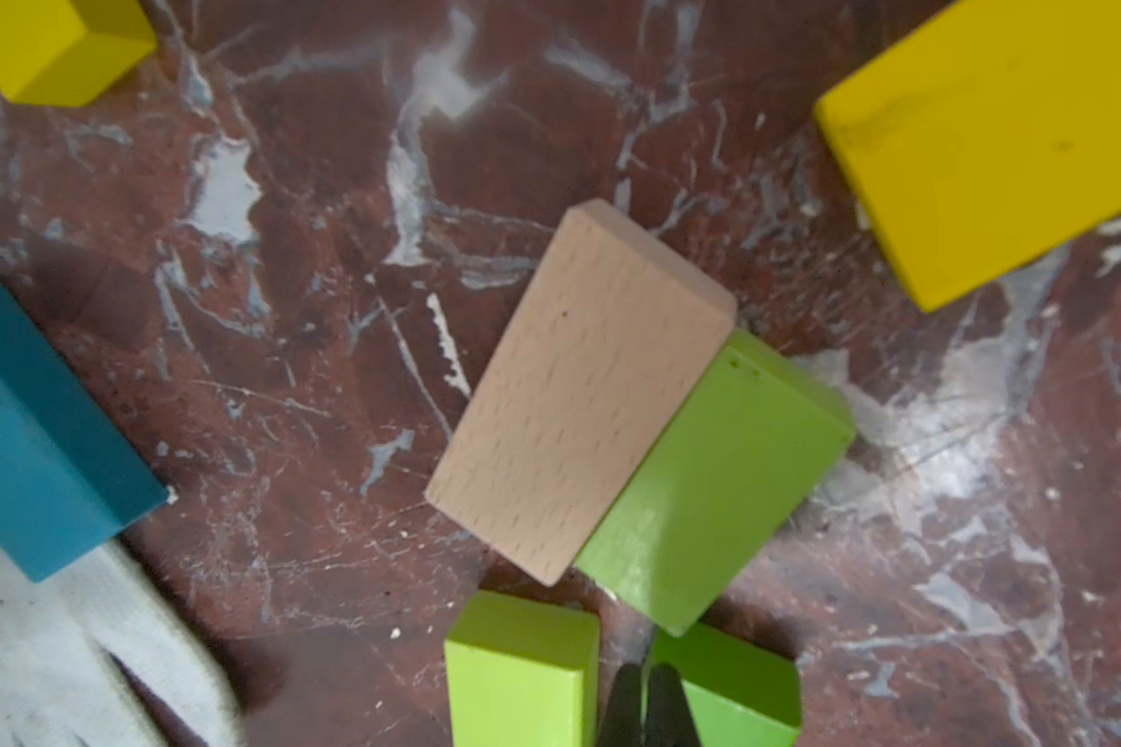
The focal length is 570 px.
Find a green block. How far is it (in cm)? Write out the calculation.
Position in the image: (758, 432)
Endpoints: (655, 444), (776, 529)
Size in pixels = √((776 − 655)² + (529 − 444)²) = 148 px
Physical size ≈ 2.4 cm
Depth = focal length × physical size ÷ size in pixels = 570 × 2.4 ÷ 148 = 9.2 cm
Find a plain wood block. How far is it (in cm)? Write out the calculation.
Position in the image: (619, 330)
Endpoints: (500, 342), (651, 445)
Size in pixels = √((651 − 500)² + (445 − 342)²) = 183 px
Physical size ≈ 2.9 cm
Depth = focal length × physical size ÷ size in pixels = 570 × 2.9 ÷ 183 = 9.0 cm
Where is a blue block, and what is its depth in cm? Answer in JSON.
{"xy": [37, 470], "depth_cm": 12.4}
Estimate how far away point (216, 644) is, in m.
0.16
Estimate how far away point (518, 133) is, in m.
0.09
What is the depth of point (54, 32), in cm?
9.1
